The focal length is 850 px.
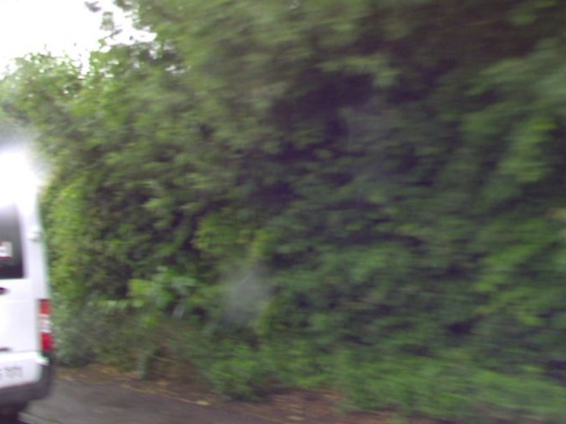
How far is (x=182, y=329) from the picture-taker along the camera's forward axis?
8429 millimetres

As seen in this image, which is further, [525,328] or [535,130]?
[525,328]

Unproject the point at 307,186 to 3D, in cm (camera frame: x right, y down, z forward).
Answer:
(20, -20, 691)

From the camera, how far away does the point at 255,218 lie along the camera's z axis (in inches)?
302

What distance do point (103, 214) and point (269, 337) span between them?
2669 millimetres

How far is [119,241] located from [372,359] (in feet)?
11.1

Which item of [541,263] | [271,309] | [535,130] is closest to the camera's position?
[535,130]

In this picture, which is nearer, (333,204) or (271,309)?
(333,204)

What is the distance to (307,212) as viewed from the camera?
24.0ft

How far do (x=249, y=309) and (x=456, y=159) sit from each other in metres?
2.68

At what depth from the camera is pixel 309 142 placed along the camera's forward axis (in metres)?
7.22

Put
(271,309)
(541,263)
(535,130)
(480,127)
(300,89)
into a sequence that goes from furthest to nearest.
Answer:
1. (271,309)
2. (300,89)
3. (480,127)
4. (541,263)
5. (535,130)

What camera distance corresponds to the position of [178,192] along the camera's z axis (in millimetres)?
8210

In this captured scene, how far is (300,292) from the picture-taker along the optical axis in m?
7.43

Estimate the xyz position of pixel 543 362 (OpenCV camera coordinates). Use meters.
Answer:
(1.89, 1.06, 6.02)

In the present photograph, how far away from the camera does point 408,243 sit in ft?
22.1

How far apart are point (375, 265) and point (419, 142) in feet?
3.49

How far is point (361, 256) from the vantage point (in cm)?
686

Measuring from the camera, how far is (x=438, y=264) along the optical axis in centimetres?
627

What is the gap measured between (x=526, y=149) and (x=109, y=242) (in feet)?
17.4

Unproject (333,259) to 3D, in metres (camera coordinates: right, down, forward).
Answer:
(0.43, 0.39, 7.14)

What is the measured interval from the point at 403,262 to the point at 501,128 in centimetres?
146

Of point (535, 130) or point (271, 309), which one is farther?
point (271, 309)
